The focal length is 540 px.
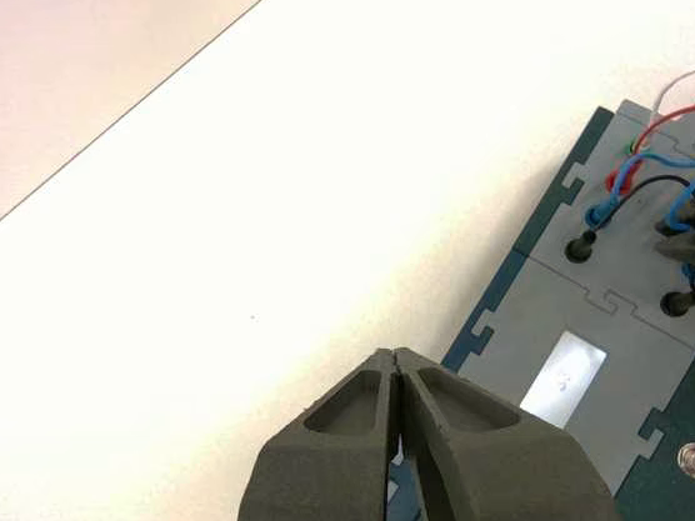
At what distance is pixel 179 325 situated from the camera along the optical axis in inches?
17.24

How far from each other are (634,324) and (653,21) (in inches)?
10.51

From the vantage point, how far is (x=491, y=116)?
1.393 ft

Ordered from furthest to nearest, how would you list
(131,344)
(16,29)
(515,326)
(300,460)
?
(131,344)
(16,29)
(515,326)
(300,460)

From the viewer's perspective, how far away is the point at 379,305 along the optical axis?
1.341ft

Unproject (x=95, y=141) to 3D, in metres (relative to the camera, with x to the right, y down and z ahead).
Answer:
(-0.228, -0.107, 0.498)

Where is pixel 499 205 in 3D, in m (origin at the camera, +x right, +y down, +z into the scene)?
(0.115, -0.041, 0.408)

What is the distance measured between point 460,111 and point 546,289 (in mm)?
188

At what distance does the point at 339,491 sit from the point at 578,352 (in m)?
0.255

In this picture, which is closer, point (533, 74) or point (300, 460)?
point (300, 460)

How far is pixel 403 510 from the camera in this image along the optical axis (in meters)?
0.289

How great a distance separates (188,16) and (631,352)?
42.4 centimetres

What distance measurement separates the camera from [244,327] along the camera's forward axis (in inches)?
16.78

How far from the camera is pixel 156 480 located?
41.2 cm

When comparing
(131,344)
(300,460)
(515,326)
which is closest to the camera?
(300,460)

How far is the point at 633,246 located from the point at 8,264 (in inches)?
19.55

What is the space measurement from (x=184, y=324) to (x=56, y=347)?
116 mm

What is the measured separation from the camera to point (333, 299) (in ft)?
1.367

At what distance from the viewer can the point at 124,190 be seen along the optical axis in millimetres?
478

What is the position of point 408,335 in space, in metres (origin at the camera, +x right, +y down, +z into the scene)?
(0.045, 0.056, 0.399)

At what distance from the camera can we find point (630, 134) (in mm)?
311

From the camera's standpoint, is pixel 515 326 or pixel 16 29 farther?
pixel 16 29
